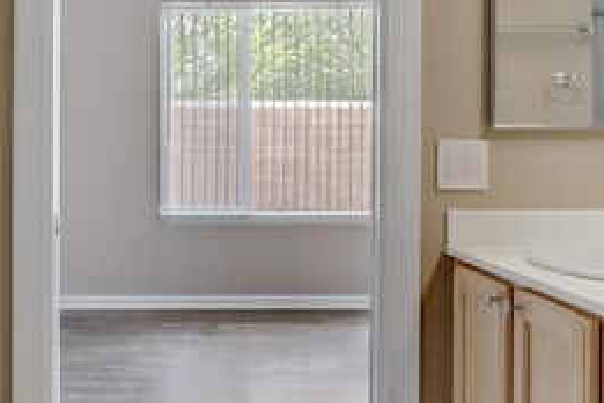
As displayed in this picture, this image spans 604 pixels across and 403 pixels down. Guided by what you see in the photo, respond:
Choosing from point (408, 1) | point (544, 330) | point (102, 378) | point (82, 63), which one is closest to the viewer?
point (544, 330)

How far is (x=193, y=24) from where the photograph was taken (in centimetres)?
539

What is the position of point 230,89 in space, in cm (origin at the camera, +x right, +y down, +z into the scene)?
(-50, -77, 551)

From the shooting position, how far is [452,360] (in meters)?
2.11

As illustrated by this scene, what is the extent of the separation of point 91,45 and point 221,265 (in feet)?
5.71

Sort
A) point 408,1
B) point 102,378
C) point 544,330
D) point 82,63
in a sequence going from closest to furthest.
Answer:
point 544,330, point 408,1, point 102,378, point 82,63

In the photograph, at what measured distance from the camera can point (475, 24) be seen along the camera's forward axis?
207 centimetres

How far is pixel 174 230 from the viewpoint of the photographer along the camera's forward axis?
5.50m

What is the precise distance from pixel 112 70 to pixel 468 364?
3936 mm

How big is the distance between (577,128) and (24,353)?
4.85 feet

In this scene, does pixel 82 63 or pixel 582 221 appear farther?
pixel 82 63

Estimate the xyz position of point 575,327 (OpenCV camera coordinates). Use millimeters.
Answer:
(467, 217, 1499)

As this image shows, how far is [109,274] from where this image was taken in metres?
5.45

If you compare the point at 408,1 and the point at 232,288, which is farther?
the point at 232,288

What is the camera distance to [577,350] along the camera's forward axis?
4.91ft

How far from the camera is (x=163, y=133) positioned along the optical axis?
213 inches

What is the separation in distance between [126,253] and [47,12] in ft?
12.1

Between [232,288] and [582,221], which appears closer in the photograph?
[582,221]

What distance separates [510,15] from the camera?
205cm

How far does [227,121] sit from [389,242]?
3620 mm

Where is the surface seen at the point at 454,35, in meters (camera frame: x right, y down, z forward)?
(0.37, -0.41, 2.06)

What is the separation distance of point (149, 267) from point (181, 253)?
0.79 ft

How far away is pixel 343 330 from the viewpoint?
5.11 metres
